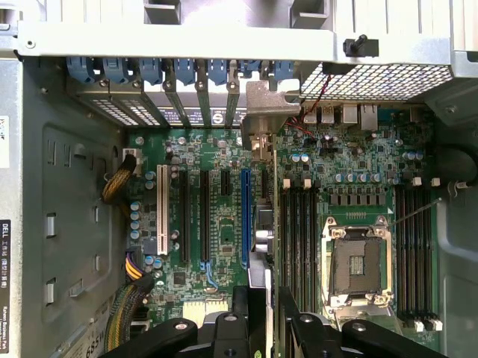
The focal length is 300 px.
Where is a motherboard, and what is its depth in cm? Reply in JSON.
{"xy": [199, 192], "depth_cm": 29.5}
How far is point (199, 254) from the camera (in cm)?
29.3
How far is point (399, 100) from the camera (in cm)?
27.0
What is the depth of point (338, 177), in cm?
30.4
